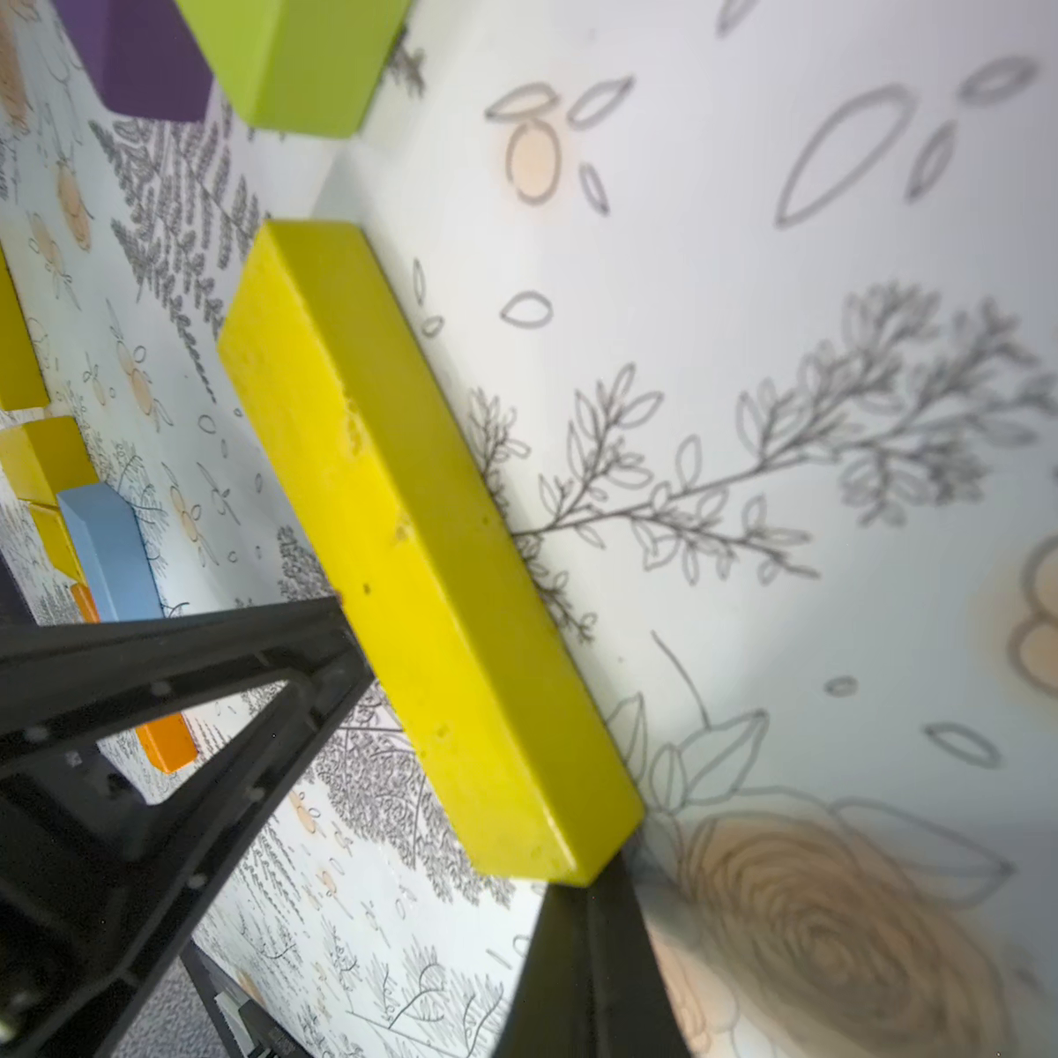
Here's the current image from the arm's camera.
- How much length does the yellow block at (x=321, y=358) have?
- 3.5 inches.
- Which of the light blue block at (x=104, y=531) and the yellow block at (x=321, y=358) is at the greater distance from the camera?
- The light blue block.
- please estimate depth for the purple block at (x=145, y=63)
- 3.6 inches.
